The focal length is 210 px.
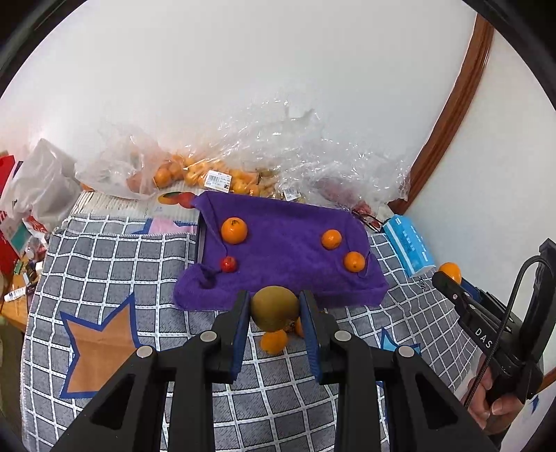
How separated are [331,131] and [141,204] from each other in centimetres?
47.5

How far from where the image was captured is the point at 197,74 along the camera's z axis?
1.050 ft

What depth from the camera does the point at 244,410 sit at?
0.187 meters

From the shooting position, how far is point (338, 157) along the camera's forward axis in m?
0.400

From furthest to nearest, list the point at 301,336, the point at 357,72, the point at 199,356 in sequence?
1. the point at 357,72
2. the point at 301,336
3. the point at 199,356

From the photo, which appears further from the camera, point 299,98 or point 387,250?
point 387,250

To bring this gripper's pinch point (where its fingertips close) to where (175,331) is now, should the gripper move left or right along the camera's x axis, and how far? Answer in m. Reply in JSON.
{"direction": "left", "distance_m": 0.121}

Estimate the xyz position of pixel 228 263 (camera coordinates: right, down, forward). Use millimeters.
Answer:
(-66, 31, 303)

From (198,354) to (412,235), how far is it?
0.530 metres

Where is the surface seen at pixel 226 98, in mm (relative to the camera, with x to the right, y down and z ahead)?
(-104, -309, 377)

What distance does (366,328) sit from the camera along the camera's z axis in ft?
1.042

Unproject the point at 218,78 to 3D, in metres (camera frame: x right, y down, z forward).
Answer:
(-0.117, -0.340, 0.340)

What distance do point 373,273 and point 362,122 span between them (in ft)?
1.298

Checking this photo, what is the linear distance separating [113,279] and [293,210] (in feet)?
1.151

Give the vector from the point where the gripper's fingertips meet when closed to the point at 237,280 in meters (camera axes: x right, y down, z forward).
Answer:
(-0.054, 0.022, 0.177)

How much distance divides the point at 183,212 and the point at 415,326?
19.96 inches

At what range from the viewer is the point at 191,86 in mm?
337

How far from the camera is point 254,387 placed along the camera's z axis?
0.701ft

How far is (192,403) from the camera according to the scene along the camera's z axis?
1.69 inches

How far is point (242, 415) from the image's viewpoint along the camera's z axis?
182 mm

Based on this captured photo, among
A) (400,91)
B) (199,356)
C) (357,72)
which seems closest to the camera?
(199,356)

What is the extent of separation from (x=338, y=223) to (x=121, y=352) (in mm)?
459

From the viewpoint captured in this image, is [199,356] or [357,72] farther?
[357,72]

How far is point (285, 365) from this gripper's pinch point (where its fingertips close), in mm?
172

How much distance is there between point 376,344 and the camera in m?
0.302

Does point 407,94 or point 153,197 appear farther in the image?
point 407,94

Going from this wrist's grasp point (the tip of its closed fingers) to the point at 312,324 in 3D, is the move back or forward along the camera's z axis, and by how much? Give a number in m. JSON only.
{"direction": "back", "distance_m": 0.046}
